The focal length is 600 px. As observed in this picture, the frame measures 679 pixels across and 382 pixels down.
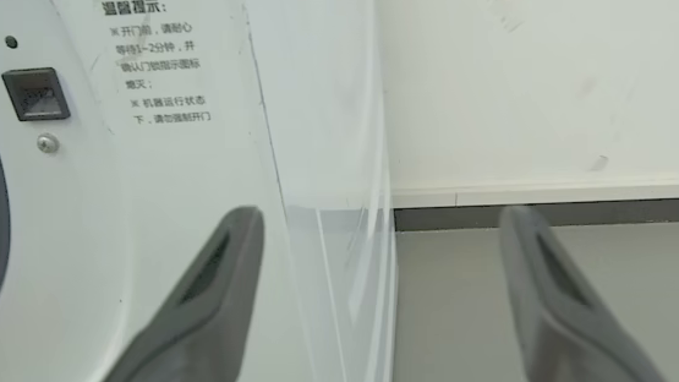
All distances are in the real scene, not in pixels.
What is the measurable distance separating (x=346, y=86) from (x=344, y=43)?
3.1 cm

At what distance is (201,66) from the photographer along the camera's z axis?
0.222 metres

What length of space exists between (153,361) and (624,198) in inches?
36.27

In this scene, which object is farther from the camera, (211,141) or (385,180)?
(385,180)

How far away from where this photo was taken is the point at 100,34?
220 mm

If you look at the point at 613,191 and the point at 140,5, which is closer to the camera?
the point at 140,5

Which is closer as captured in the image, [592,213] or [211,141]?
[211,141]

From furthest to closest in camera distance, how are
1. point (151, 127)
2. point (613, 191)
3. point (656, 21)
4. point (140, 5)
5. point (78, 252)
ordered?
point (613, 191)
point (656, 21)
point (78, 252)
point (151, 127)
point (140, 5)

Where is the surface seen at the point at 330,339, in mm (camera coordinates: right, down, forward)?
(-5, 82, 338)

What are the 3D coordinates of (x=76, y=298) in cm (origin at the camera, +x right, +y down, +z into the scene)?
(-13.6, 5.5, 32.0)

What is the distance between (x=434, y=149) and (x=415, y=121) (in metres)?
0.054

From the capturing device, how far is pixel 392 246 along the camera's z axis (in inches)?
31.75

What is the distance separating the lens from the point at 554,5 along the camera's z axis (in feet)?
2.538

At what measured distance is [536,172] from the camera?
89.4cm

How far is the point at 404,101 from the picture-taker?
0.869 meters

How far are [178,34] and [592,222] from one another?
843mm

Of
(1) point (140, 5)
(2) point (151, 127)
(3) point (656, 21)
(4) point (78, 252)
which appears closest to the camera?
(1) point (140, 5)

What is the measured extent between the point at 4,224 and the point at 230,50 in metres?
0.164

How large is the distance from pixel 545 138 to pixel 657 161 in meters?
0.168

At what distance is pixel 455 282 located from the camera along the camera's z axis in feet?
2.834

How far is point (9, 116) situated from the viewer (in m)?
0.268

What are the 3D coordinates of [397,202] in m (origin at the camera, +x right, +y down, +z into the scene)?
(0.089, 0.016, 0.939)

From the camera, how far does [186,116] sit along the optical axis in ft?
0.767
